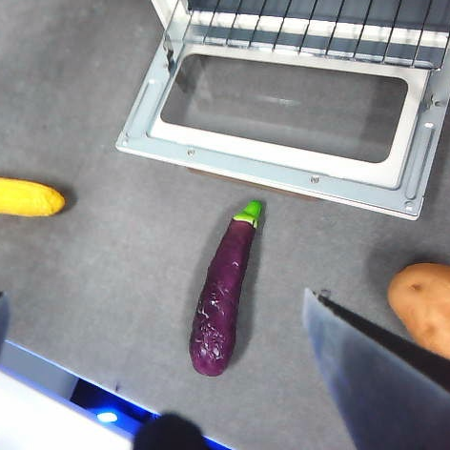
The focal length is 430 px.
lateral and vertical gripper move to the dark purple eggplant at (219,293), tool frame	52 mm right, 129 mm down
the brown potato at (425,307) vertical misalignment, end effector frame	106 mm down
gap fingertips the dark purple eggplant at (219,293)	262 mm
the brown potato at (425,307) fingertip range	276 mm
